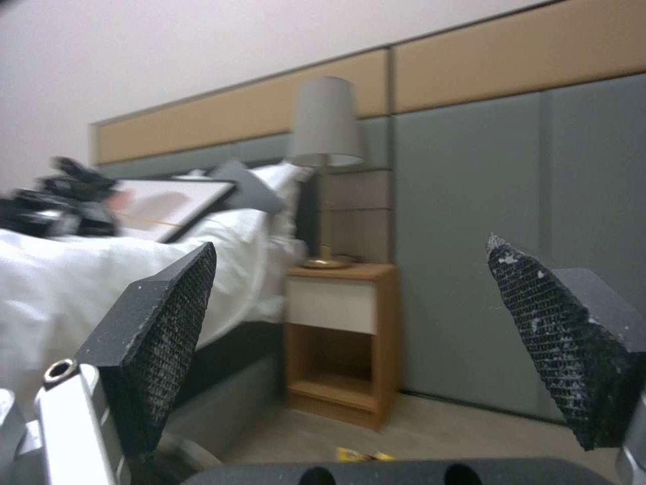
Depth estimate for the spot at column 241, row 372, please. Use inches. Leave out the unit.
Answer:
40.3
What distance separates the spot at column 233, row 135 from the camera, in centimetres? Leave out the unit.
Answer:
175.0
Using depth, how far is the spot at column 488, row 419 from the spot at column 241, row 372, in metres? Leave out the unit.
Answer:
0.874
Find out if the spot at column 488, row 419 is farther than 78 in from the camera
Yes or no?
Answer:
no
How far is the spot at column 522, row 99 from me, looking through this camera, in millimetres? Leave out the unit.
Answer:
1151
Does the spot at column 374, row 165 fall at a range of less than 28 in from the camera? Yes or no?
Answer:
no
